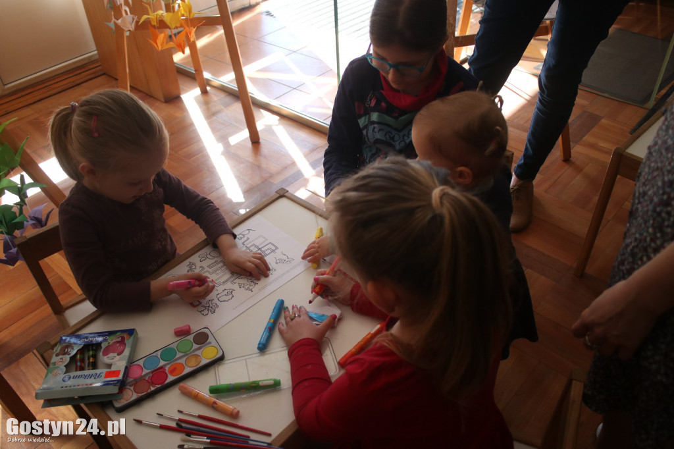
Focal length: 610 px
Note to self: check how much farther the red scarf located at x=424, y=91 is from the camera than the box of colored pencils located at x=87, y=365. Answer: approx. 0.31 m
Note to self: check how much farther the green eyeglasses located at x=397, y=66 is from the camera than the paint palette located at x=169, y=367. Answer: approx. 0.23 m
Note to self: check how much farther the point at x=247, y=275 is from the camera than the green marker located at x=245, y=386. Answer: approx. 0.23 m
